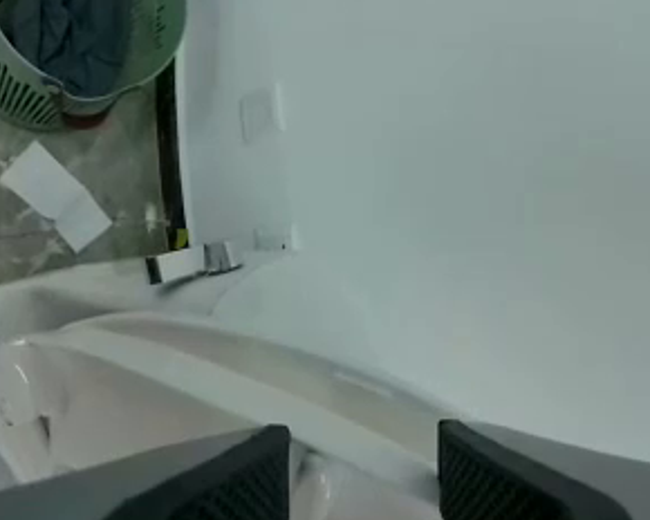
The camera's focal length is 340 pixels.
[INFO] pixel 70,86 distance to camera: 0.535 m
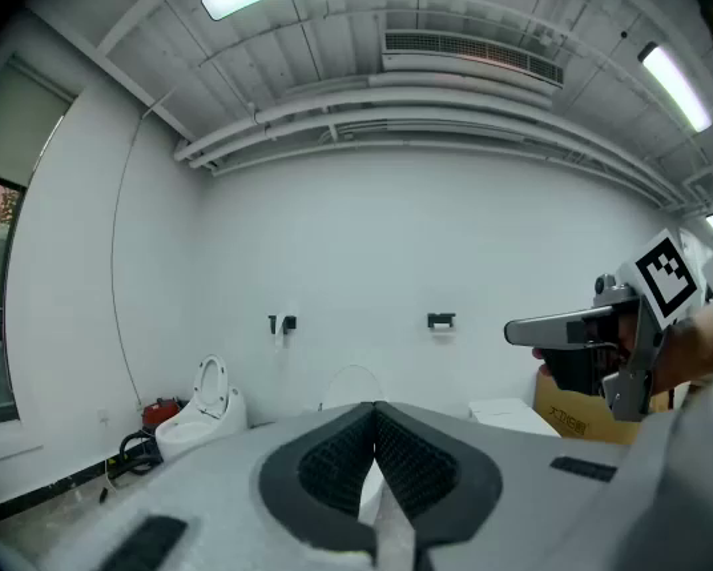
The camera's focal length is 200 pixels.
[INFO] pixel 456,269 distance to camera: 1.355 m
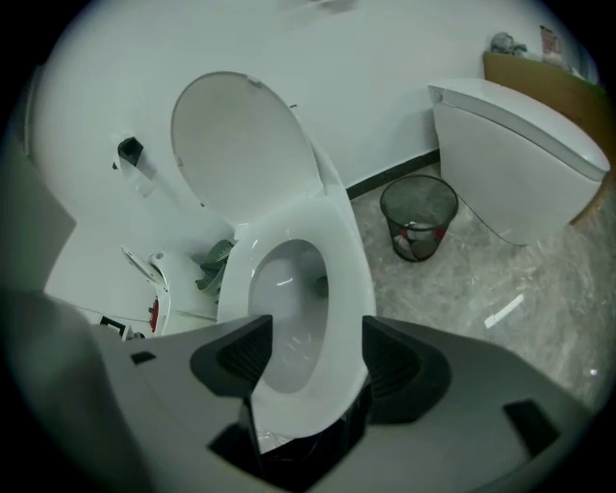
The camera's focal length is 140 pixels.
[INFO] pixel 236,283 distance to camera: 0.341 m
